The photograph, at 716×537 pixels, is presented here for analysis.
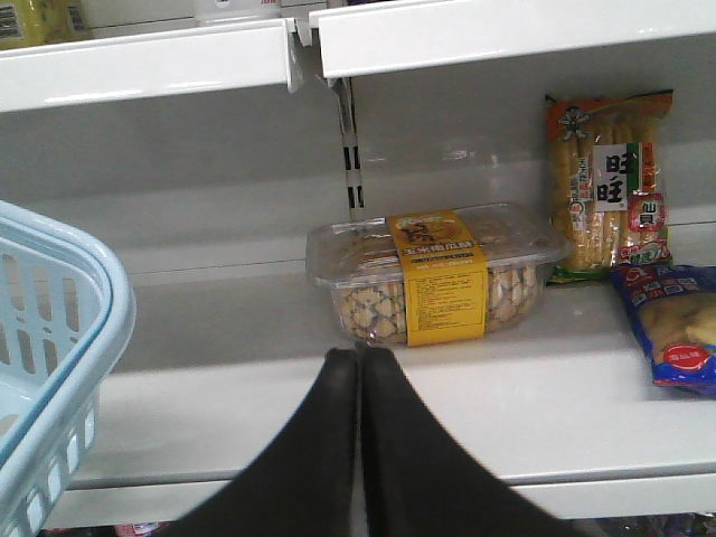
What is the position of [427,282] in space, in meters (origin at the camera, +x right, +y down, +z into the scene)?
(0.060, 0.029, 0.480)

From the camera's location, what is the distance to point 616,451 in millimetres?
381

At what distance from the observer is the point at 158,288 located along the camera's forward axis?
735 mm

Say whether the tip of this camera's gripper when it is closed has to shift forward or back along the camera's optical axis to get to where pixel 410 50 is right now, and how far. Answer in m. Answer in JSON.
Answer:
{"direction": "forward", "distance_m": 0.137}

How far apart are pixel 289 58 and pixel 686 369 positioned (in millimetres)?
351

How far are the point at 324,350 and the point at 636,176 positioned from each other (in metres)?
0.37

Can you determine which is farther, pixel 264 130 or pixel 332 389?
pixel 264 130

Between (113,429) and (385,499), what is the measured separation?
18.63 inches

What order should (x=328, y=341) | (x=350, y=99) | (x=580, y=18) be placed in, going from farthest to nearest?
(x=350, y=99)
(x=328, y=341)
(x=580, y=18)

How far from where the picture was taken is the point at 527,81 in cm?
61.8

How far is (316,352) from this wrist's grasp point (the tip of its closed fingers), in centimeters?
43.3

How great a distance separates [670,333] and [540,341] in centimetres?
10.6

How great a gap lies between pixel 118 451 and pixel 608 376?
0.40 metres

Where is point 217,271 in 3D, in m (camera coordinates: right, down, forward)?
(-0.186, 0.029, 0.732)

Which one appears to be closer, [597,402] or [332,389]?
[332,389]

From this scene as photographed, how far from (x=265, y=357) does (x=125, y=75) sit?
0.33 metres

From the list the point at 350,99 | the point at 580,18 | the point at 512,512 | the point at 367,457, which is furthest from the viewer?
the point at 350,99

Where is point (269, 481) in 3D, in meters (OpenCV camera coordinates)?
(-0.011, 0.029, 0.069)

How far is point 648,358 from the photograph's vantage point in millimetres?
451

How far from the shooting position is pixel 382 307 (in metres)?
0.51

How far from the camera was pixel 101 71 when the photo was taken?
0.29 m

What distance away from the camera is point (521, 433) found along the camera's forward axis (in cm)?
40.7

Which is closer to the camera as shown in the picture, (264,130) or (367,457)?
(367,457)

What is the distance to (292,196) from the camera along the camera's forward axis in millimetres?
685

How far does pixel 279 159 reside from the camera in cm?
66.7

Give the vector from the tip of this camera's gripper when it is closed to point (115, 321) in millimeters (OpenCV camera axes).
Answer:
(-114, 4, 140)

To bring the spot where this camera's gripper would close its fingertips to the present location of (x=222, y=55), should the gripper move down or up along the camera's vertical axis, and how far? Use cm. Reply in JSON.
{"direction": "up", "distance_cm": 12.9}
